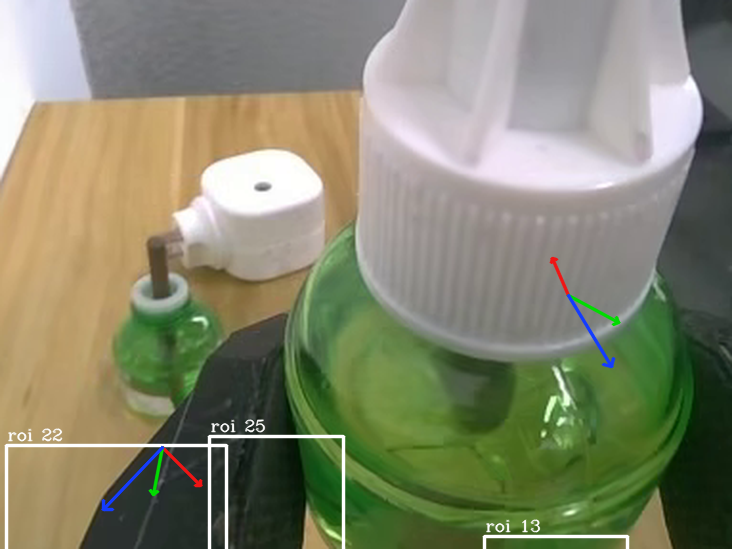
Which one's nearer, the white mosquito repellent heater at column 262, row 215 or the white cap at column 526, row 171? The white cap.
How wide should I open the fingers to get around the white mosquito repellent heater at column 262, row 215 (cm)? 6.9 centimeters.
